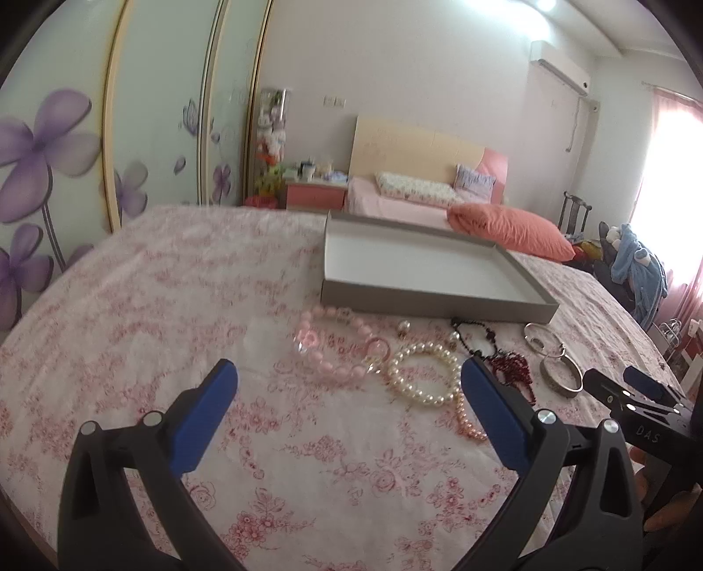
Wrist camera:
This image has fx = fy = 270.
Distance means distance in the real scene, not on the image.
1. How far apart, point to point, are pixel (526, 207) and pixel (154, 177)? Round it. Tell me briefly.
Around 315 cm.
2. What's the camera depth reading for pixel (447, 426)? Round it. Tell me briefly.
About 18 cm.
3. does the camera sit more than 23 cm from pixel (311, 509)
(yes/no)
no
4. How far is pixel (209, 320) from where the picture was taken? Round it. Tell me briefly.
The camera is 23 cm from pixel (209, 320).
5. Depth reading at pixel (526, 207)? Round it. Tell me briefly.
That's 237 cm.
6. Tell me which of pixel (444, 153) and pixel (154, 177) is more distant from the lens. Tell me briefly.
Pixel (444, 153), I'd say.
